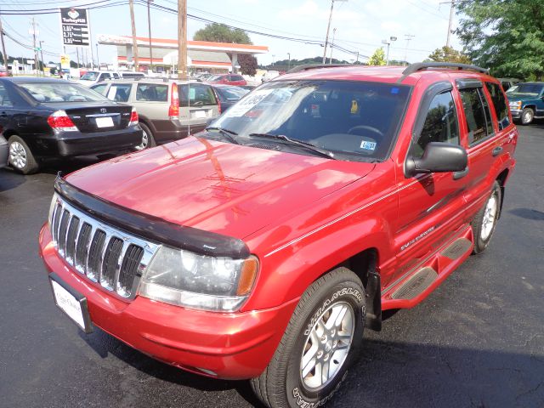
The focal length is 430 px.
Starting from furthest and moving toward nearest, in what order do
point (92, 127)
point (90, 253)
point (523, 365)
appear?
point (92, 127) > point (523, 365) > point (90, 253)

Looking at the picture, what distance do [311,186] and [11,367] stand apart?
2.14 metres

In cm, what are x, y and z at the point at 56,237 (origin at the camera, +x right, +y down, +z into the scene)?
(-129, 20, 257)

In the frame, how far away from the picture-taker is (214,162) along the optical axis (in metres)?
2.70

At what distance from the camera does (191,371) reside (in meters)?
1.96

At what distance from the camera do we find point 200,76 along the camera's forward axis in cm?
3744

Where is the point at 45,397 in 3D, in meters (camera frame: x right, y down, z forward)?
(-1.28, 1.09, 2.43)

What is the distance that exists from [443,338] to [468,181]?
1.33 metres

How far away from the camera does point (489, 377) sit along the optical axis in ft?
8.87

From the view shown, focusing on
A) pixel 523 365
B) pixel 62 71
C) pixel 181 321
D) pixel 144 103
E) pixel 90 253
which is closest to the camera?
pixel 181 321

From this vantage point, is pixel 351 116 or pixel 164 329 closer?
pixel 164 329

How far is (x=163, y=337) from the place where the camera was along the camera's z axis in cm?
187

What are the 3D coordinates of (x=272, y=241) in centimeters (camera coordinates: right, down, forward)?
(0, 17, 190)

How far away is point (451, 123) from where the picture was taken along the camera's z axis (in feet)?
11.0

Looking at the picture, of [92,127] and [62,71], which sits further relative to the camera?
[62,71]

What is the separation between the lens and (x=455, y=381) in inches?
105

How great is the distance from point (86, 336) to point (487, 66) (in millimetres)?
29404

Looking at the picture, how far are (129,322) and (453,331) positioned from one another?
7.82 ft

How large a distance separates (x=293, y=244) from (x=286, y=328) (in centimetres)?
40

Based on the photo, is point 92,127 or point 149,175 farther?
point 92,127

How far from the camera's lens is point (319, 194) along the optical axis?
2.24 meters

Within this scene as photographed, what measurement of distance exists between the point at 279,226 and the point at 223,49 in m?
62.4

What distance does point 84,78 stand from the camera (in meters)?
29.9
